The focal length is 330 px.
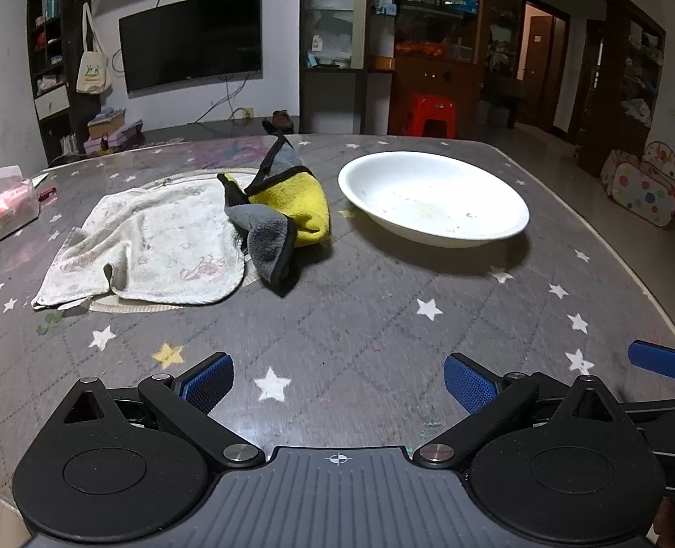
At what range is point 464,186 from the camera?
431mm

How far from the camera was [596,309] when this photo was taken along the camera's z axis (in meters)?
0.27

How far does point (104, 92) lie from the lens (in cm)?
183.5

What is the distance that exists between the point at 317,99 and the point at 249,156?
1.81 m

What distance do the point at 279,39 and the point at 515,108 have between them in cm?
322.5

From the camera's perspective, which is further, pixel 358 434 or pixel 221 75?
pixel 221 75

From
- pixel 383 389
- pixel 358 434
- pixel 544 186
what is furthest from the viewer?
pixel 544 186

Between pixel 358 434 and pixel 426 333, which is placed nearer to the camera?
pixel 358 434

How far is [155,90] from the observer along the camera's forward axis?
1.94m

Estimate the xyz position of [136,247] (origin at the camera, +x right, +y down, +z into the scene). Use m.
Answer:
(-0.220, -0.029, 0.319)

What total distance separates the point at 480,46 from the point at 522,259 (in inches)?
98.64

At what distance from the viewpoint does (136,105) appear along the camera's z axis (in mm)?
1981

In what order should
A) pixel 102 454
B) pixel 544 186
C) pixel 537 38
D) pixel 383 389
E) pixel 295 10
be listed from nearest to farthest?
pixel 102 454 → pixel 383 389 → pixel 544 186 → pixel 295 10 → pixel 537 38

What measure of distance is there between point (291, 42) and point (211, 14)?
0.62 m

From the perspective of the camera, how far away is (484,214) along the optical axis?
15.58 inches

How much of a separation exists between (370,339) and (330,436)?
8.3cm

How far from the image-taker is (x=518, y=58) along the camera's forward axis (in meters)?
3.46

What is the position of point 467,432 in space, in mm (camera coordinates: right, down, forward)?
(30, 36, 66)

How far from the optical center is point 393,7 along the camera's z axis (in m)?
1.57

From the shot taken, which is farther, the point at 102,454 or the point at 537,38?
the point at 537,38

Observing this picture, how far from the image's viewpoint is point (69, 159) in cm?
177.1

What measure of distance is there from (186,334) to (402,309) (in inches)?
6.95

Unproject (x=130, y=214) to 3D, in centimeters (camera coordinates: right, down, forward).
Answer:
(-28.1, -8.0, 38.5)
